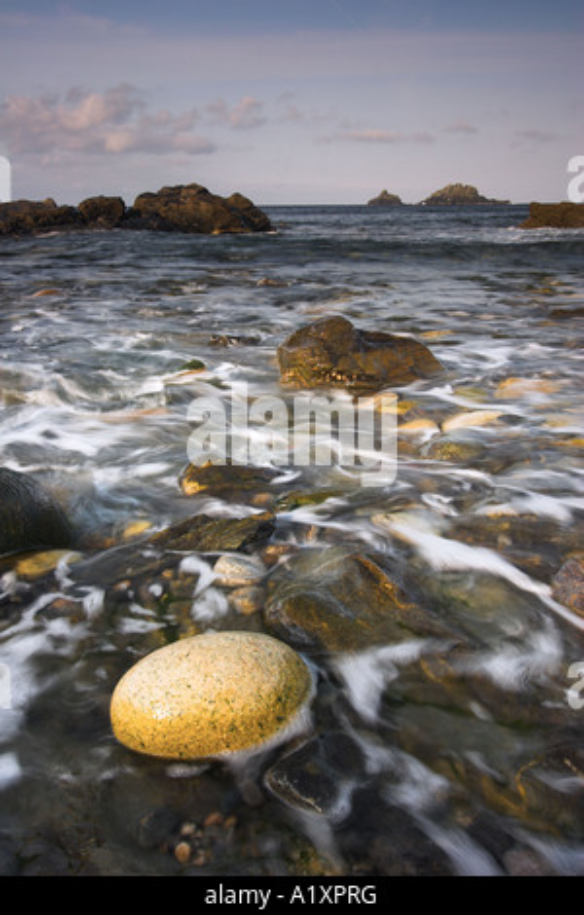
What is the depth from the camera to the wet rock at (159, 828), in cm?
145.2
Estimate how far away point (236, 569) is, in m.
2.432
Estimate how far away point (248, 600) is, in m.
2.285
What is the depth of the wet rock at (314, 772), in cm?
157.2
